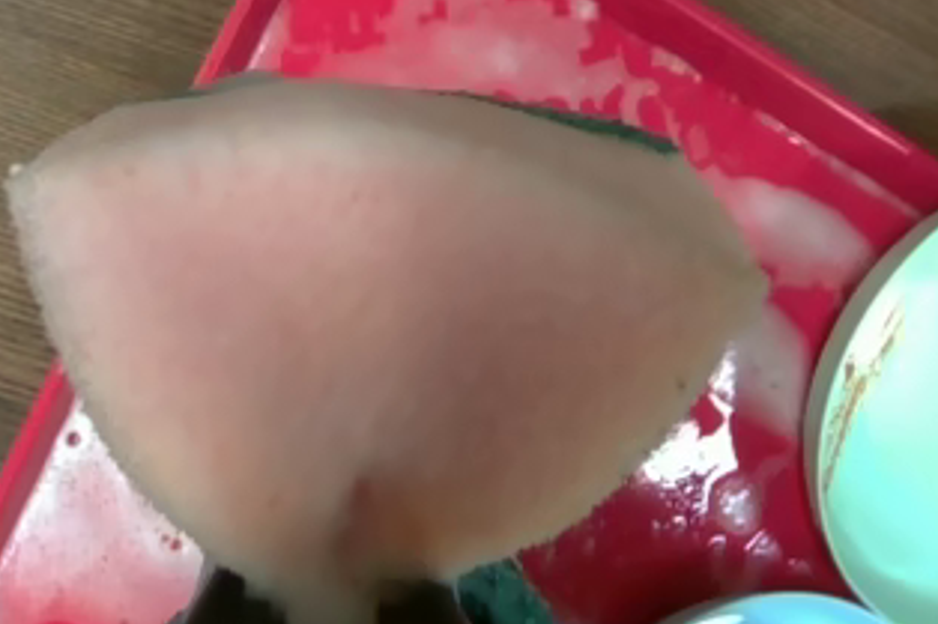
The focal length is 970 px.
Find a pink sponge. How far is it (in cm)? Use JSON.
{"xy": [392, 329], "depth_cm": 8.4}
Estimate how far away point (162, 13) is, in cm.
28.2
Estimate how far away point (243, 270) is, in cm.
8.5
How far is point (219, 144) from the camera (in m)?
0.088
